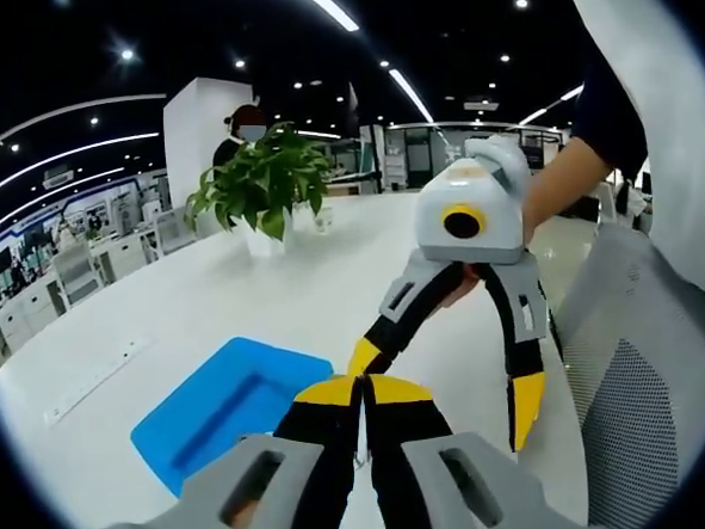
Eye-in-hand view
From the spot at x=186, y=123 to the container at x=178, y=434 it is 3648 mm.
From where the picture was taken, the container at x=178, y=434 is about 149 mm away.
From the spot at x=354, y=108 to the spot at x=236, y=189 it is 1609 mm.
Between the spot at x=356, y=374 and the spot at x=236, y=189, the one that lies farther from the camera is the spot at x=236, y=189.
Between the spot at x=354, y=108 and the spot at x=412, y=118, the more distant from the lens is the spot at x=412, y=118.
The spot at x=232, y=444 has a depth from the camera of 164 mm.
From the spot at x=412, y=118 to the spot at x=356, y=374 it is 6116 mm.
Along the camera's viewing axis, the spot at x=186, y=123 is 2408 mm out.
